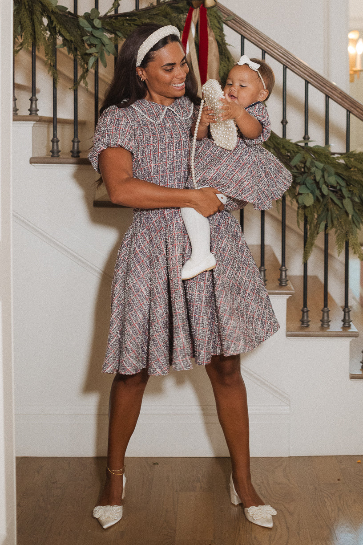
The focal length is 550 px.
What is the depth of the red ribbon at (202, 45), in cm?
188.8
